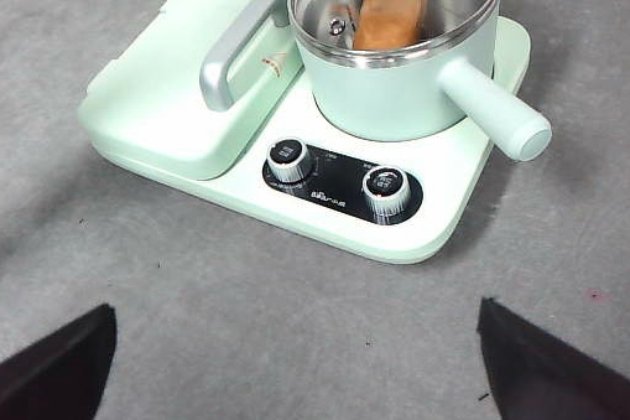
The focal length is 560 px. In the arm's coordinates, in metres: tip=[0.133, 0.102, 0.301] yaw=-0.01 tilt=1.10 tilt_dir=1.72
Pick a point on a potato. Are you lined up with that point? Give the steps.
Potato: at (390, 11)
Where the gripper would land if it went straight down: below the picture
Gap right in the picture ≈ 0.031 m
Gap up in the picture ≈ 0.304 m
Picture right, in the arm's axes = (cos(yaw), sin(yaw)) = (cos(-0.01), sin(-0.01)) = (1.000, -0.010)
Picture up, in the arm's axes = (-sin(yaw), cos(yaw)) = (0.010, 1.000)
Move = gap right · picture right + gap up · picture up = 0.031 · (1.000, -0.010) + 0.304 · (0.010, 1.000) = (0.034, 0.304) m
Goal = tip + move = (0.133, 0.102) + (0.034, 0.304) = (0.167, 0.406) m
Distance to move = √(0.034² + 0.304²) = 0.306 m
Lined up (within 0.02 m)? 0.306 ≥ 0.02, so no
